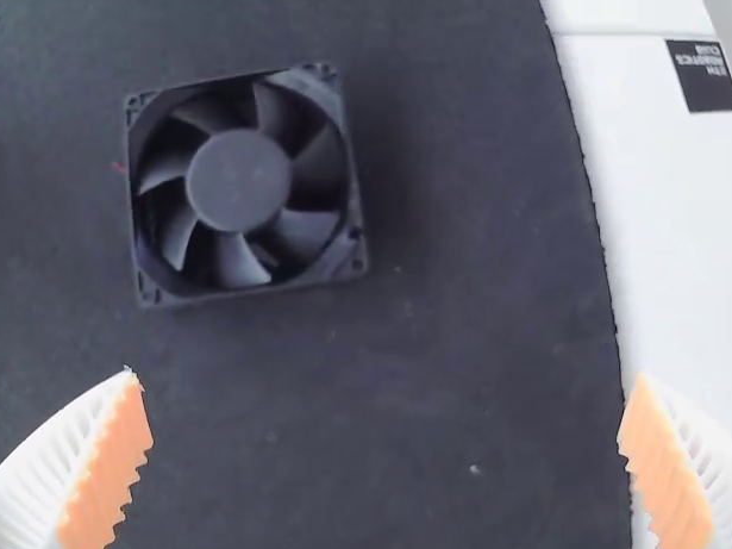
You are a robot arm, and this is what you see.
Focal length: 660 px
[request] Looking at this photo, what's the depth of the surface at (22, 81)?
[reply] 0.279 metres
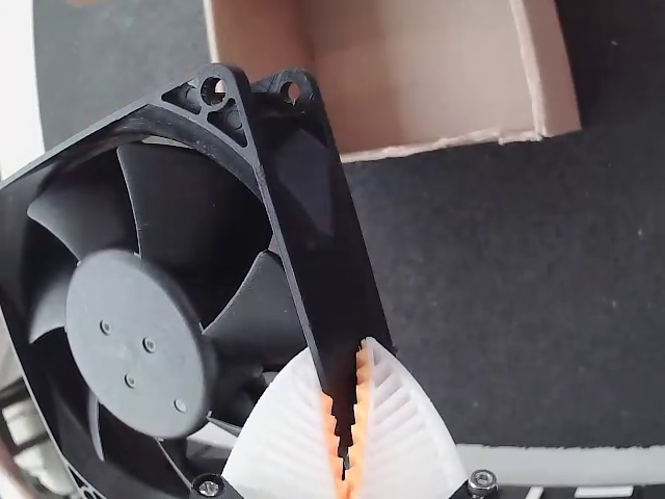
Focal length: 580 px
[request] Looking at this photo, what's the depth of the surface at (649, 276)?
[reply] 0.275 metres
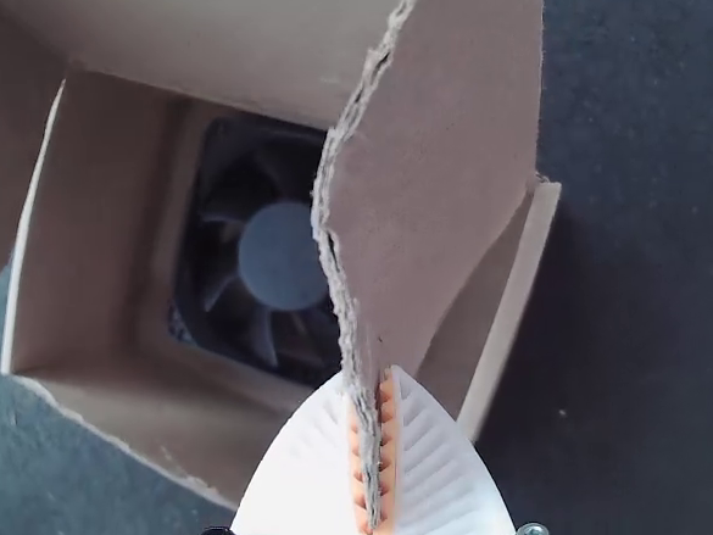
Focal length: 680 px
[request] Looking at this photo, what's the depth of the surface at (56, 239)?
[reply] 0.235 metres
